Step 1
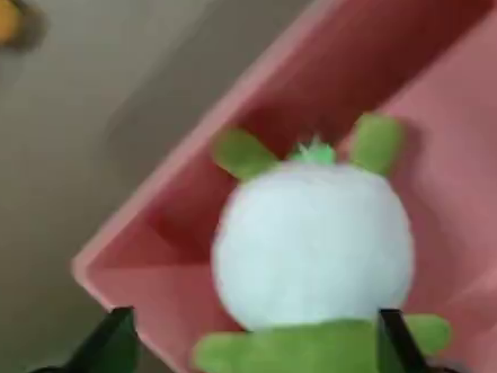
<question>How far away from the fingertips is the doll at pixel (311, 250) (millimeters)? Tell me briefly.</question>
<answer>86 mm in a straight line.</answer>
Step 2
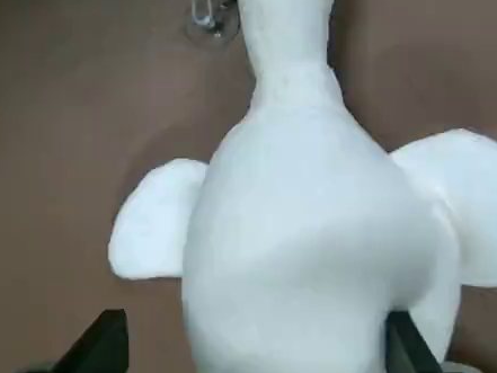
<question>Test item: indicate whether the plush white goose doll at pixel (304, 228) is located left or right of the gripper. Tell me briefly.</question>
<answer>Right, that's it.</answer>
